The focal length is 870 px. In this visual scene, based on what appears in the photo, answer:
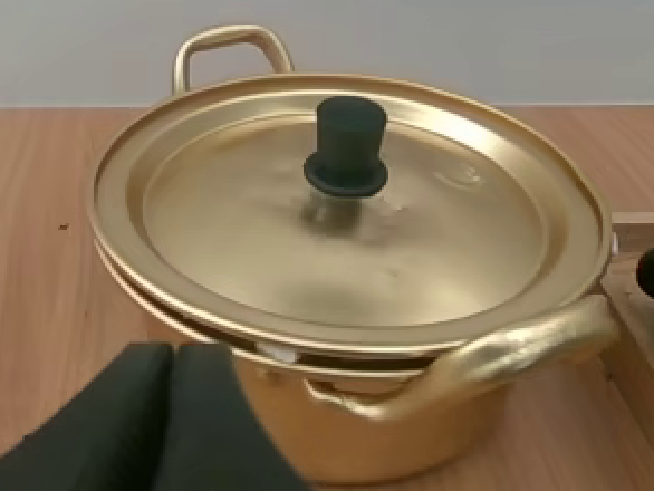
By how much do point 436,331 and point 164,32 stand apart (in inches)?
11.52

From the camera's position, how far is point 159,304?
0.801 ft

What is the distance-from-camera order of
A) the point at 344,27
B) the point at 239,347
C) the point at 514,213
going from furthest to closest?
1. the point at 344,27
2. the point at 514,213
3. the point at 239,347

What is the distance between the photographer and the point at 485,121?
340 mm

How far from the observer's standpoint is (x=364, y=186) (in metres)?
0.284

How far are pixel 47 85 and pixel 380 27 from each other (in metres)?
0.188

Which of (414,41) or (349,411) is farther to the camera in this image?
(414,41)

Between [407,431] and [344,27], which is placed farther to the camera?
[344,27]

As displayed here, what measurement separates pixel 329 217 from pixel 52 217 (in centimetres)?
17.4

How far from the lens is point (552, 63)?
0.507 meters

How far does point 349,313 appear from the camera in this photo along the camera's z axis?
0.241m

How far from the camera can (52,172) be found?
1.386 feet

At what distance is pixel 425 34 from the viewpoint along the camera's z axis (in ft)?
1.588

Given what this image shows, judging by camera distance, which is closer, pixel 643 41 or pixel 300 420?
pixel 300 420

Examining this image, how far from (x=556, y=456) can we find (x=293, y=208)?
4.85 inches

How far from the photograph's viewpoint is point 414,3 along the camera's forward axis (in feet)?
1.546

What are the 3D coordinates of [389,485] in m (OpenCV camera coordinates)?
(0.020, 0.076, 0.288)

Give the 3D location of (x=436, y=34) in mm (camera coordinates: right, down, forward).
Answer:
(61, -119, 485)

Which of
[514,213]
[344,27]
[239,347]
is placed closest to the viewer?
[239,347]

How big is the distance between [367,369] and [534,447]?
0.106 metres

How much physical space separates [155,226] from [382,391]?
0.298 ft

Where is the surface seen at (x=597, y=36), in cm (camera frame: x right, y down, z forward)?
(15.5, -12.1, 50.0)

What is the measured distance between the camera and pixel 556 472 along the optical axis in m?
0.298
